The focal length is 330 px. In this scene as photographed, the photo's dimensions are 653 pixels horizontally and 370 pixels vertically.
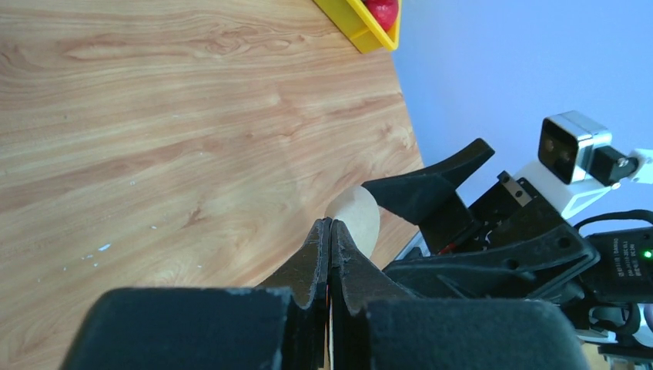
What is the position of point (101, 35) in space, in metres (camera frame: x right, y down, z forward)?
(-0.189, -0.124, 0.268)

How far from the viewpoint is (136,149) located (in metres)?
0.28

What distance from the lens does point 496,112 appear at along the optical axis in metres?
0.65

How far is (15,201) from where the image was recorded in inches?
8.47

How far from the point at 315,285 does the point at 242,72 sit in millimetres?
348

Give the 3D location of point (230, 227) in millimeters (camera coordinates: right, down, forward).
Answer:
(-102, 40, 333)

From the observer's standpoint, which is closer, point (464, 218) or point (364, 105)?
point (464, 218)

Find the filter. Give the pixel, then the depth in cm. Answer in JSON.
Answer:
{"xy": [356, 220], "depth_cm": 18.2}

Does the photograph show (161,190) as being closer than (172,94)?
Yes

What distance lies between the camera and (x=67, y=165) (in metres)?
0.24

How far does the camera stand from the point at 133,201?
269 millimetres

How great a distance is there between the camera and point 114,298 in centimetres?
3.3

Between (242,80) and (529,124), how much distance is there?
1.750ft

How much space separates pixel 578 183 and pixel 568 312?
0.471 ft

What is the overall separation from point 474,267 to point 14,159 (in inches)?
12.14

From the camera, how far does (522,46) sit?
58.8 cm

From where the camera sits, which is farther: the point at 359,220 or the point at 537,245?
the point at 537,245

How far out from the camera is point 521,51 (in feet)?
1.94
